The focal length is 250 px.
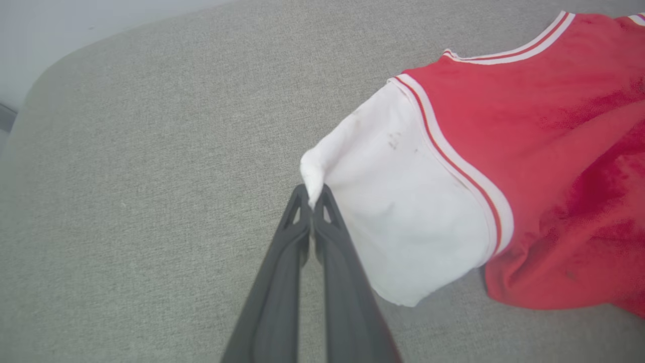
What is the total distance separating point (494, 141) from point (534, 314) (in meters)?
0.127

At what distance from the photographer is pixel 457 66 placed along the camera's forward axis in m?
0.223

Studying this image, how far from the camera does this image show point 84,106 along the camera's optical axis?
0.266 m

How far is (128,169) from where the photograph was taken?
0.732ft

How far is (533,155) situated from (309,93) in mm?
189

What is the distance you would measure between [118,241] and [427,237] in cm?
23.9

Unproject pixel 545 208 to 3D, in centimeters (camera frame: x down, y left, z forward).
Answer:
(2.5, -15.8, 16.5)

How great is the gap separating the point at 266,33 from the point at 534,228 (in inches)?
12.25

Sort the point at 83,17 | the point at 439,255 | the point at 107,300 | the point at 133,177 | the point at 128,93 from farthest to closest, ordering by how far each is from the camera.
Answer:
the point at 83,17
the point at 128,93
the point at 133,177
the point at 107,300
the point at 439,255

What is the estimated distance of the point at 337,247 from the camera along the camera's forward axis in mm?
72

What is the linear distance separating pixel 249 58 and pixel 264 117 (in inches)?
3.28

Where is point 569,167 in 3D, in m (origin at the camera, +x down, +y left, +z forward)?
(-0.004, -0.173, 0.161)

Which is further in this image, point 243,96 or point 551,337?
point 243,96

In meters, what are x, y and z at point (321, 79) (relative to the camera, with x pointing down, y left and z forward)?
(-0.091, -0.001, 0.239)

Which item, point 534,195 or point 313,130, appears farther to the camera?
point 313,130

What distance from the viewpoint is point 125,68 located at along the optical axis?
284 mm

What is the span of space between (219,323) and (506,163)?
0.779ft

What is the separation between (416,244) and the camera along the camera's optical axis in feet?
0.484

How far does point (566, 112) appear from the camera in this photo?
0.195 meters

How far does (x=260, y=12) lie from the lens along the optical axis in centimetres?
30.1

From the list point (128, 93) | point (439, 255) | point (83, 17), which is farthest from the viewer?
point (83, 17)

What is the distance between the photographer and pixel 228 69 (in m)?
0.259
